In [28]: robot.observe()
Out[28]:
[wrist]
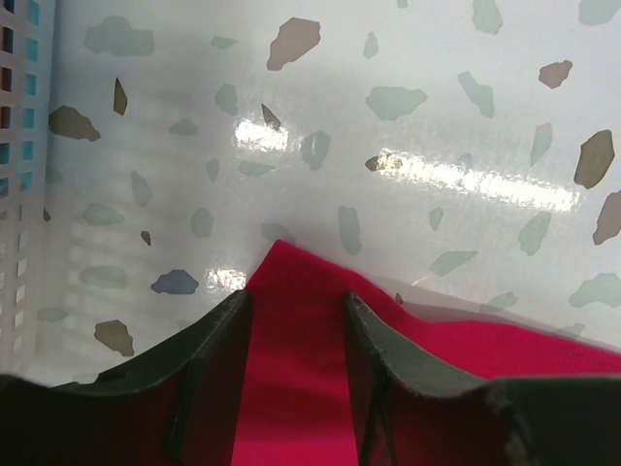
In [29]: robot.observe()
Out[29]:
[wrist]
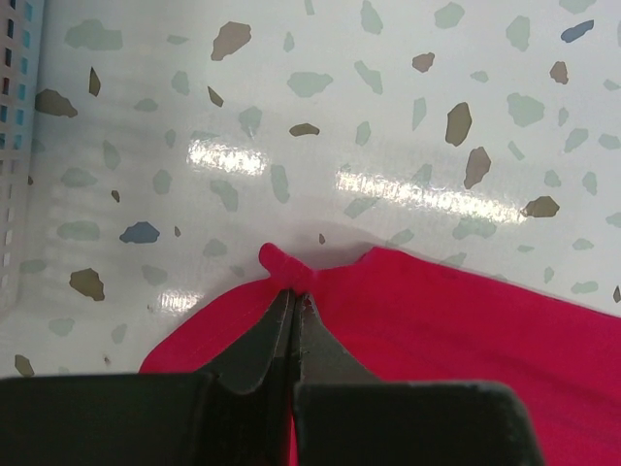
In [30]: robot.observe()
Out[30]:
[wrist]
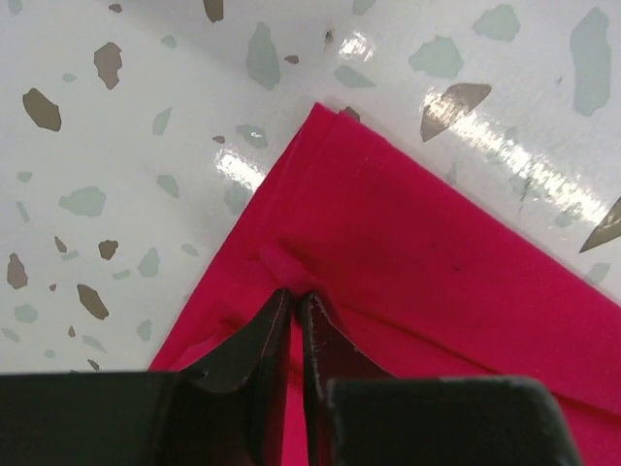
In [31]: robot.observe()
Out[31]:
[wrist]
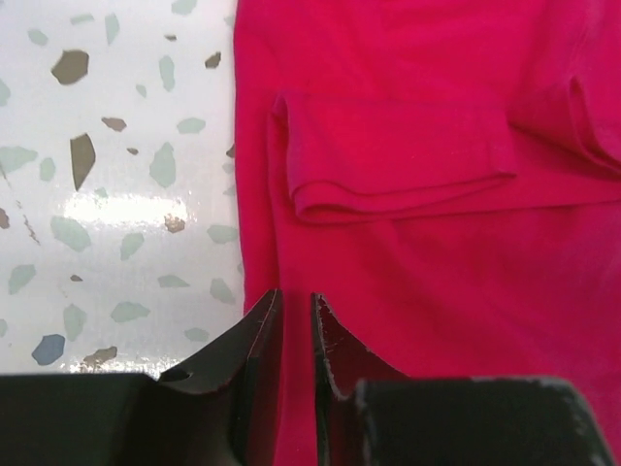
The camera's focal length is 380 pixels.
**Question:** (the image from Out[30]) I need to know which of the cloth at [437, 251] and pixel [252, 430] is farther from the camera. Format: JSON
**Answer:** {"result": "cloth at [437, 251]"}

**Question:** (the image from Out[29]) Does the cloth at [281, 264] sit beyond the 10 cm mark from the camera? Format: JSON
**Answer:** {"result": true}

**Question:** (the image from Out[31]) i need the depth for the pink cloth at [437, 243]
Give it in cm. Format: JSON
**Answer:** {"result_cm": 19.4}

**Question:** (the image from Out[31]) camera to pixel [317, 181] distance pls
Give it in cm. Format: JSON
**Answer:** {"result_cm": 15.5}

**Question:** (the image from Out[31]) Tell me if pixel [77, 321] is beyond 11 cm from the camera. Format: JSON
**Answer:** {"result": true}

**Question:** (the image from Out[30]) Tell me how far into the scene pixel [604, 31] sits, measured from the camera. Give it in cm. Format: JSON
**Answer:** {"result_cm": 11.9}

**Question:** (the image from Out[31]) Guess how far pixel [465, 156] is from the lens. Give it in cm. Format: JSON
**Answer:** {"result_cm": 17.9}

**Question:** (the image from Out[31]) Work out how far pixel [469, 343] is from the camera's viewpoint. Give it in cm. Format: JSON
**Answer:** {"result_cm": 18.7}

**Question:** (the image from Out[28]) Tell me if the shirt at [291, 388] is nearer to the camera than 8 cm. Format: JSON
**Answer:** {"result": false}

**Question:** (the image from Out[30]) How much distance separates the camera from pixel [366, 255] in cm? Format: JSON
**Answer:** {"result_cm": 15.5}

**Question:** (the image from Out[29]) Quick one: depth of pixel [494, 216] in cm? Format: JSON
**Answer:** {"result_cm": 19.1}

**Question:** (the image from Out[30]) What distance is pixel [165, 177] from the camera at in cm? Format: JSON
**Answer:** {"result_cm": 16.1}

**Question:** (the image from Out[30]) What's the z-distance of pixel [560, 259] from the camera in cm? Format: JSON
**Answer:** {"result_cm": 14.5}

